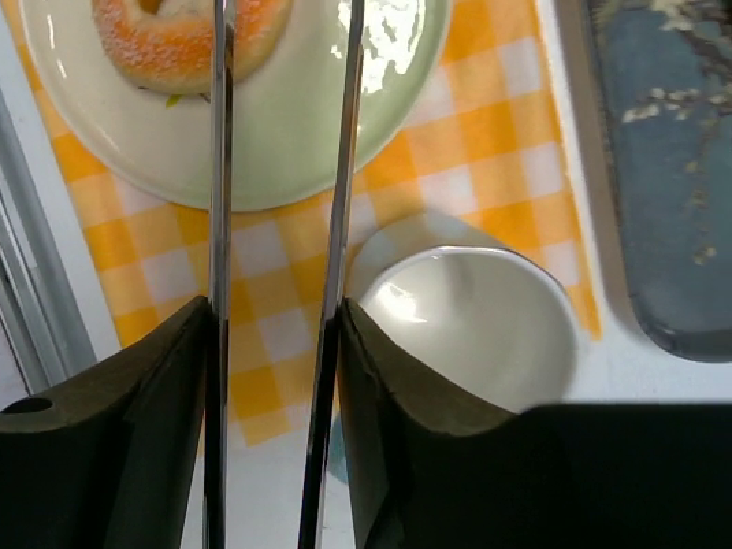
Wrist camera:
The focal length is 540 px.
fingertip-to-cup at column 468, row 323 lateral offset - 9.5 cm to the right
the bread at column 138, row 43 horizontal offset from tool tip - 6.4 cm to the left
gripper advance to level with the bread at column 138, row 43 - 13.7 cm
